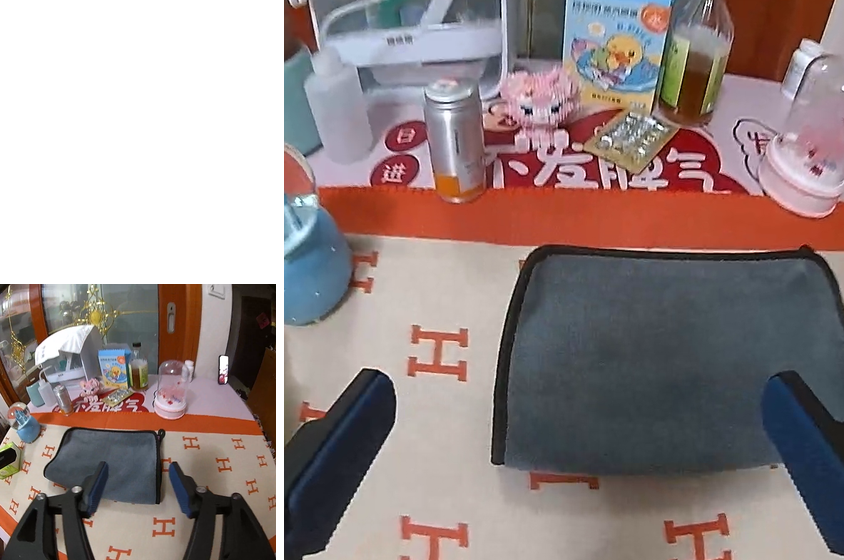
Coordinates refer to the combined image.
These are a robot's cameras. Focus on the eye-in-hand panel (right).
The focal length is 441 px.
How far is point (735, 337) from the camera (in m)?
0.331
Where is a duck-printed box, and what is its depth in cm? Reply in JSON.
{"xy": [619, 46], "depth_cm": 48.2}
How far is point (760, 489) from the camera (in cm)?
26.2
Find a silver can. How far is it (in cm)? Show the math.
Pixel: (454, 141)
Edge pixels: (428, 144), (484, 137)
Apparent span = √((484 − 428)² + (144 − 137)²) = 56 px
True span ≈ 5.1 cm
Distance from the camera = focal length × true span ÷ apparent span = 441 × 5.1 ÷ 56 = 40.2 cm
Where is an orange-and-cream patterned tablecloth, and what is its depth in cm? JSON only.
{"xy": [435, 552], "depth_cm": 22.4}
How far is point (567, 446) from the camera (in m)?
0.257
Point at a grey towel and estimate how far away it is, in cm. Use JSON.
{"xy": [681, 359], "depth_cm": 31.5}
